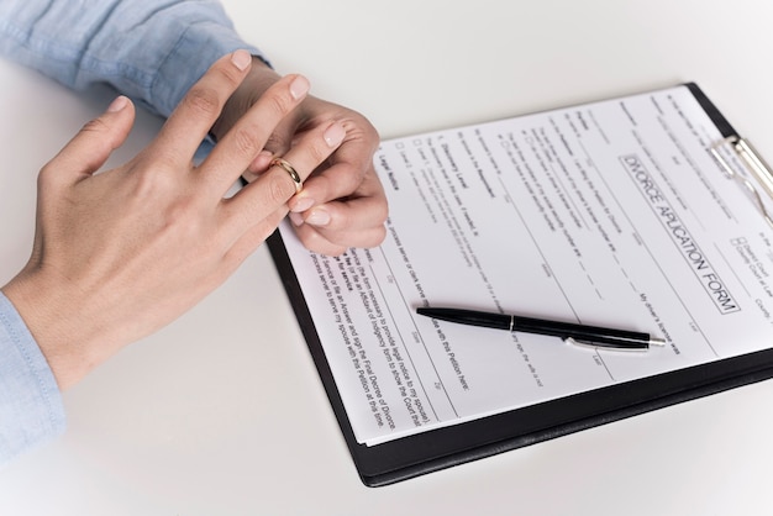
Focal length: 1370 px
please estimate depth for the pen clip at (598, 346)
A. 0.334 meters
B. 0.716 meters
B

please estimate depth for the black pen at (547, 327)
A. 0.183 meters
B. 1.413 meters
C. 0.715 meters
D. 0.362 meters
C

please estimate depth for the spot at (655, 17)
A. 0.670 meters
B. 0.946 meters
B

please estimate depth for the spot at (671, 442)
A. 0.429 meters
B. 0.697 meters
B

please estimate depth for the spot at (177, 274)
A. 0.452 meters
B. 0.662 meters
B

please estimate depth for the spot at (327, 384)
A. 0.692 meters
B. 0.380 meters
A

